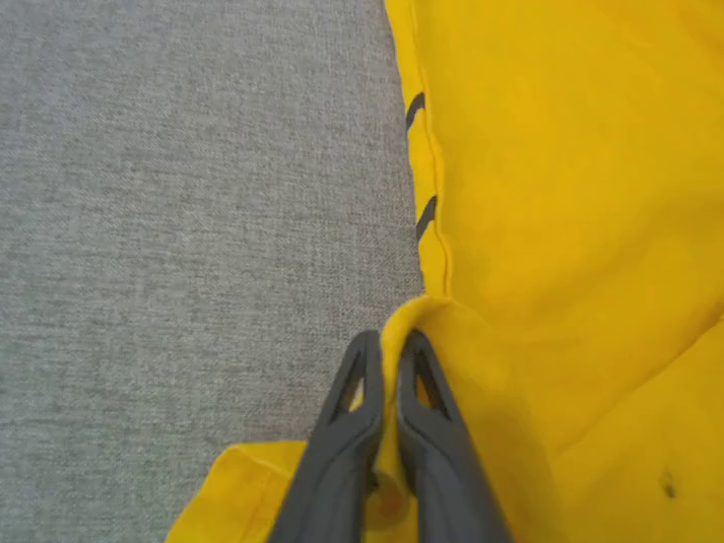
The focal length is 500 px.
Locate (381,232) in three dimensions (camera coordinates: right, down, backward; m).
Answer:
(0.006, -0.012, -0.158)

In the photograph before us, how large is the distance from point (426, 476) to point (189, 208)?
0.111 m

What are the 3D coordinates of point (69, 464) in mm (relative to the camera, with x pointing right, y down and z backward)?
(-69, 46, -124)

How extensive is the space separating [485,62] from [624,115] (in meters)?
0.060

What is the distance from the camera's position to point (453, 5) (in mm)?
206

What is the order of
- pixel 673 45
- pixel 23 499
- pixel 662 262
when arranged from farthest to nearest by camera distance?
pixel 673 45, pixel 662 262, pixel 23 499

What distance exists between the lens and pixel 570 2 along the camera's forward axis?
22.0cm

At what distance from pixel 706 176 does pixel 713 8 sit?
4.43 inches

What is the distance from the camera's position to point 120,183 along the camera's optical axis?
0.151 meters

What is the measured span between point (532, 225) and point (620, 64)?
10.3 cm

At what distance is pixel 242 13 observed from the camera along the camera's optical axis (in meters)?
0.190

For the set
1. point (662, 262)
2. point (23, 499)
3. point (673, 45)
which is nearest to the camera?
point (23, 499)

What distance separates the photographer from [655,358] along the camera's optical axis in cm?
14.6

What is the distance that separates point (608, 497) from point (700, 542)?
2.1 cm

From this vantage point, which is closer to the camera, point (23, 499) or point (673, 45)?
point (23, 499)

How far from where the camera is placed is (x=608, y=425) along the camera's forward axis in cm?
12.2

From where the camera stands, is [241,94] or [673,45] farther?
[673,45]

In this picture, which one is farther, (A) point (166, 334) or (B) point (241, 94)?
(B) point (241, 94)

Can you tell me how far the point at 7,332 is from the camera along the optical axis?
0.131m

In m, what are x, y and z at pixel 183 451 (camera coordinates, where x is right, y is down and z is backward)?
(-0.044, 0.045, -0.129)

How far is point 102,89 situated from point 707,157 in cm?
21.8

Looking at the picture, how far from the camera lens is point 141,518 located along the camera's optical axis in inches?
4.85

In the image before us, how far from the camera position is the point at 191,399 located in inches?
5.22
